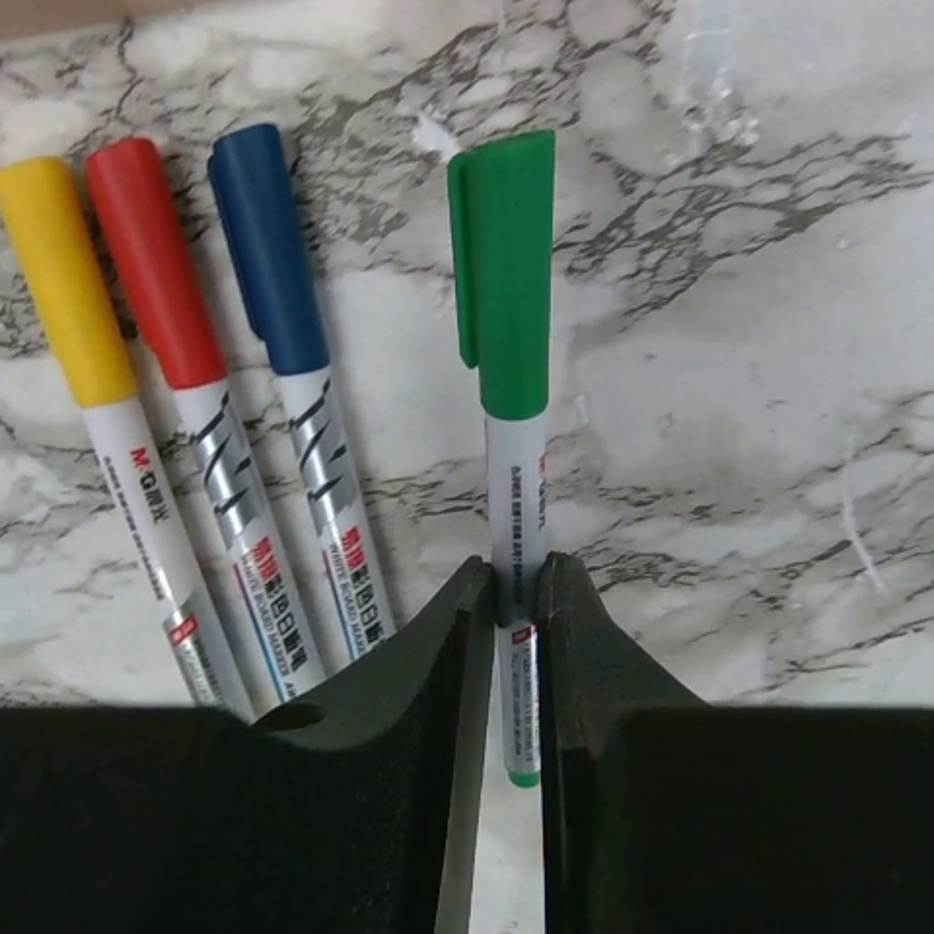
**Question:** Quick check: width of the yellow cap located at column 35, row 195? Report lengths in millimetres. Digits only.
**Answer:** 12

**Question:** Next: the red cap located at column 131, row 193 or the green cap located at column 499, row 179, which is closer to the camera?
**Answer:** green cap

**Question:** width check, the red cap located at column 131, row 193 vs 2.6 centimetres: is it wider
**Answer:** nope

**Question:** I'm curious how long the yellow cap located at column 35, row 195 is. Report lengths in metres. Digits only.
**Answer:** 0.04

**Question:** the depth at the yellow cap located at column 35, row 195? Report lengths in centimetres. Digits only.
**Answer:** 12

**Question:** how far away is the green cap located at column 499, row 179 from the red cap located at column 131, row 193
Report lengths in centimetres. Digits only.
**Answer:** 7

